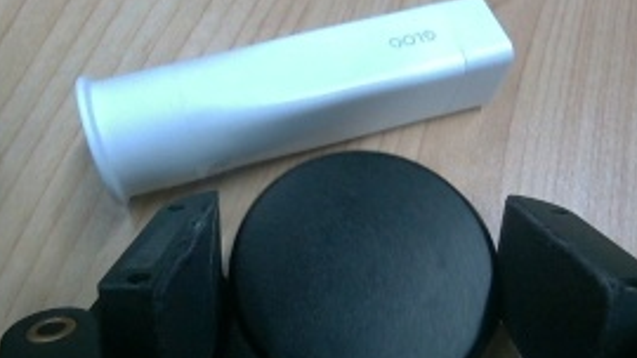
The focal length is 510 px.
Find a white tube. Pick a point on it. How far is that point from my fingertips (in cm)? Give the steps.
Where the fingertips would meet: at (357, 251), depth ≈ 11.4 cm
White tube: at (187, 118), depth ≈ 9.9 cm
Ahead = object depth − fingertip depth = 9.9 − 11.4 = -1.5 cm
Right of the fingertips ≈ -3.4 cm
Down from the fingertips ≈ -2.6 cm
Straight-line distance = √(ahead² + right² + down²) = √((-1.5)² + (-3.4)² + (-2.6)²) = 4.5 cm
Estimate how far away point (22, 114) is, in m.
0.12
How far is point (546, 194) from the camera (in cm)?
11.6
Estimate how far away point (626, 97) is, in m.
0.13
